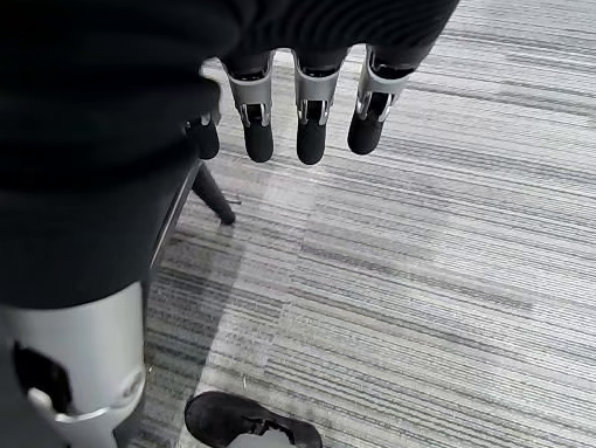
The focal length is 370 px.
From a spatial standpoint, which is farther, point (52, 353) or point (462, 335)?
point (462, 335)

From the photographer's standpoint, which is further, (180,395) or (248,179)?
(248,179)

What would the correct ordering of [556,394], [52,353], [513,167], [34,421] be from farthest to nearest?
[513,167]
[556,394]
[34,421]
[52,353]

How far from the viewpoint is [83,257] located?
5.8 centimetres

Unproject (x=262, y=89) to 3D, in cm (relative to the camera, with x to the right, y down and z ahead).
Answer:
(-1.5, -5.5, 15.3)

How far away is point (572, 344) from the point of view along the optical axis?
1.712ft

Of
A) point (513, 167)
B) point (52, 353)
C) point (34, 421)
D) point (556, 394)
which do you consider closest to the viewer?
point (52, 353)

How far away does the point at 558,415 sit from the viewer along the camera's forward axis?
0.494 m

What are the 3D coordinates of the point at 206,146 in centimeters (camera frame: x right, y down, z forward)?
(-4.4, -3.7, 17.7)

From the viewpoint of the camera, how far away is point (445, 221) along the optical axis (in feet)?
1.956

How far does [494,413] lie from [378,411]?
0.153m

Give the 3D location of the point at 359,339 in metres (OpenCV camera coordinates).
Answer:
(0.091, 0.173, 0.546)

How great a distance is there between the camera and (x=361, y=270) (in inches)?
22.93

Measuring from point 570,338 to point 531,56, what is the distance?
18.71 inches

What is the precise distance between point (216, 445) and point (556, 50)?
82.7cm

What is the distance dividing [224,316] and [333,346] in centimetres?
17.7

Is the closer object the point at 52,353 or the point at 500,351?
the point at 52,353

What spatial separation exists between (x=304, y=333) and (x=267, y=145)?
42.2 cm

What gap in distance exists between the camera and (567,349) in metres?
0.520

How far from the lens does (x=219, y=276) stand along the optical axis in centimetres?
60.2

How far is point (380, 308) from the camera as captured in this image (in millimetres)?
559

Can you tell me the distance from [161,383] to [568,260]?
635 millimetres

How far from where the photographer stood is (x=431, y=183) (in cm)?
62.1
